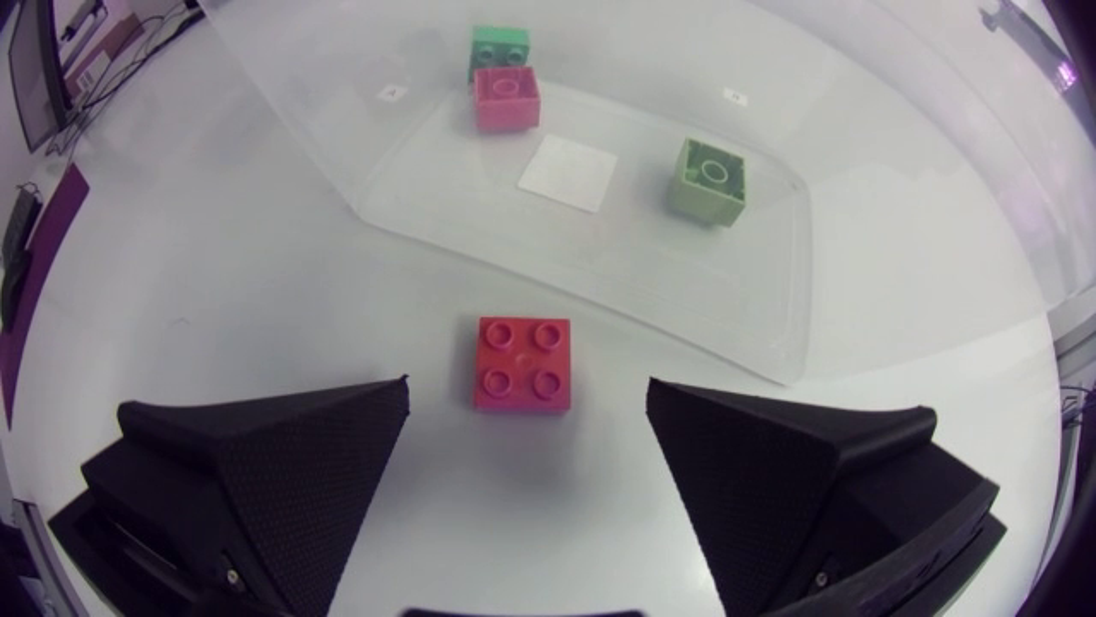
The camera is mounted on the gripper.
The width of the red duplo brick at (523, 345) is 1.2 in.
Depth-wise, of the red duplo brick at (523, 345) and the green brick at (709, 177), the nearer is the red duplo brick.
